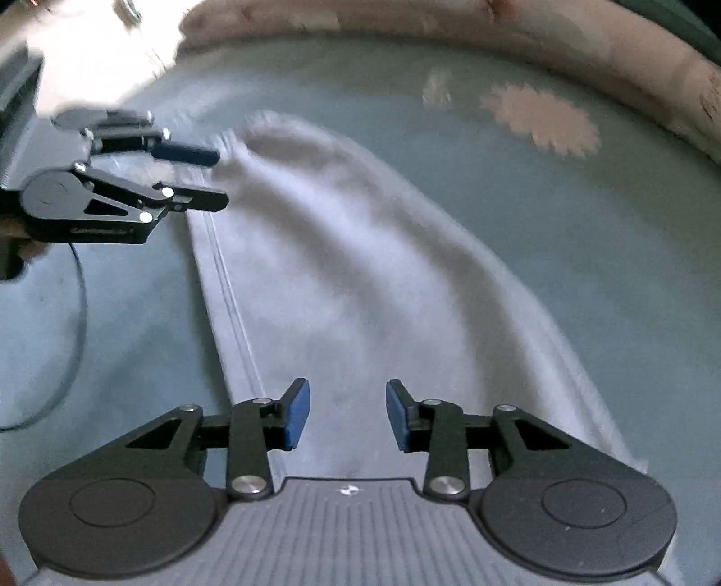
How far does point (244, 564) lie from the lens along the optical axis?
0.124ft

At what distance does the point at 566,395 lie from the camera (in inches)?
6.66

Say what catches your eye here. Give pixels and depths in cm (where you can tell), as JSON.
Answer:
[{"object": "thin black cable", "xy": [82, 324]}, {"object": "garment", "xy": [360, 280], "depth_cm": 23.0}]

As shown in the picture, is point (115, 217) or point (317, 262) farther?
point (317, 262)

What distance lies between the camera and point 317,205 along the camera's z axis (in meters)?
0.270

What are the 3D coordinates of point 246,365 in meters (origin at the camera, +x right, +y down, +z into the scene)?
(-0.070, 0.035, 0.215)

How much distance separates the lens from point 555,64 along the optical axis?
31.4 centimetres

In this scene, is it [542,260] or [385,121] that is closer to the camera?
[542,260]

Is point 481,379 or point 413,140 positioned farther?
point 413,140

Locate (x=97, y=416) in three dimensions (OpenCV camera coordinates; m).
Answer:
(-0.215, 0.087, 0.215)

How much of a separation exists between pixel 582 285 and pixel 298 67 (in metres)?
0.505

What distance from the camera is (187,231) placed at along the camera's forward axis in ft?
0.945

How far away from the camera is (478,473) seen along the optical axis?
153 millimetres

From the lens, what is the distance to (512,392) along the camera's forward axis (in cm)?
17.7

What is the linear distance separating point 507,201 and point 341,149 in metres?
0.164

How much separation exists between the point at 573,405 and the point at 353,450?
0.444ft

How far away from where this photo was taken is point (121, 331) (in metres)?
0.249

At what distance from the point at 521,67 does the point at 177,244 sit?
50.6 centimetres
